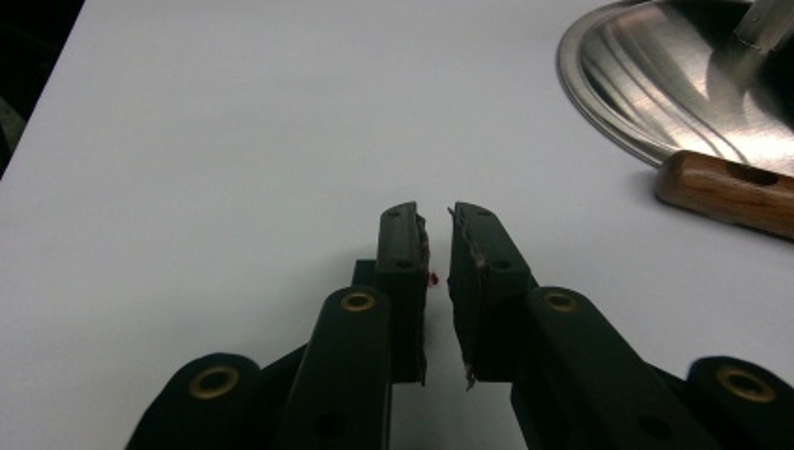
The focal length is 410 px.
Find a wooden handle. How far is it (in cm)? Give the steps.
Pixel: (723, 194)
Edges: (721, 222), (735, 164)
Apparent span = sqrt((735 - 721)^2 + (222 - 164)^2) = 60 px
Real span: about 1.9 cm
Distance from the camera = focal length * real span / apparent span = 410 * 1.9 / 60 = 13.0 cm
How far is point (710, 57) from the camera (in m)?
0.185
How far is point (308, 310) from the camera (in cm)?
12.3
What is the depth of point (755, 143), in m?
0.152
